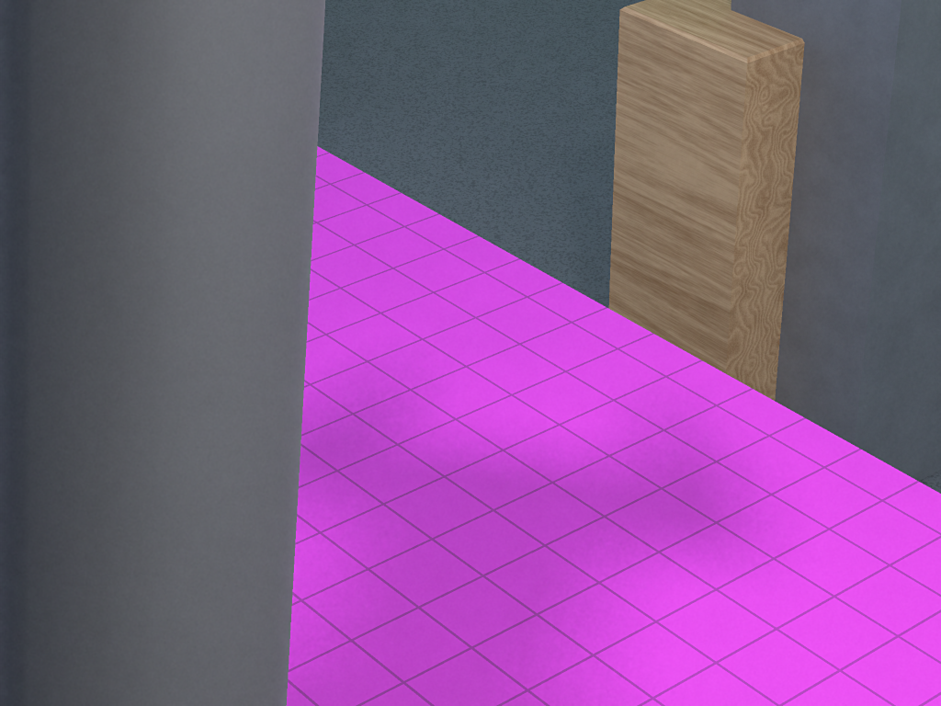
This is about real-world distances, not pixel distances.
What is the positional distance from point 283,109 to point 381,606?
53.4 cm

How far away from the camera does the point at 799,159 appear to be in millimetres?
2439

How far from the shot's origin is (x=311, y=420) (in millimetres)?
1029

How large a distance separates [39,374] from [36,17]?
0.066 m

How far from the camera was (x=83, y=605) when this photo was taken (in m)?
0.411

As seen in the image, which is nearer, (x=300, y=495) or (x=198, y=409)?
(x=198, y=409)

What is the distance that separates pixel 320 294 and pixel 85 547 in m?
0.733

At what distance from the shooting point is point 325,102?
3644 mm

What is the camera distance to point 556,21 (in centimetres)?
395.9

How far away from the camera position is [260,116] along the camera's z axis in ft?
1.268

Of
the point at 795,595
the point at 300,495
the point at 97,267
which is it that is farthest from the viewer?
the point at 300,495

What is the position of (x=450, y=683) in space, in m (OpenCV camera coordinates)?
(-0.008, 0.131, 0.859)

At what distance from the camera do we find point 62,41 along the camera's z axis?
377 millimetres

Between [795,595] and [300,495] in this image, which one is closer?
[795,595]

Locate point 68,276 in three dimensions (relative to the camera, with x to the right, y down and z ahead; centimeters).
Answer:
(-7.3, -1.4, 39.1)

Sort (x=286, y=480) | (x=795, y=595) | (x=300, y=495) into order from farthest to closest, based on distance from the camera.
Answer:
(x=300, y=495) > (x=795, y=595) > (x=286, y=480)

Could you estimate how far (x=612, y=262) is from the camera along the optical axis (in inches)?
103.17

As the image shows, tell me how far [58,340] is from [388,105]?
3265 millimetres

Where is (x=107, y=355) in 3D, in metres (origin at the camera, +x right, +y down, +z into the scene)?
(-0.066, 0.000, 0.393)

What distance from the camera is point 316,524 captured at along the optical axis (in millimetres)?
955

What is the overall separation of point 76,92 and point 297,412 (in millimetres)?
81

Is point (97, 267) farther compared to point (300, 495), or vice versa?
point (300, 495)

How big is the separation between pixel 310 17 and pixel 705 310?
2.142 m
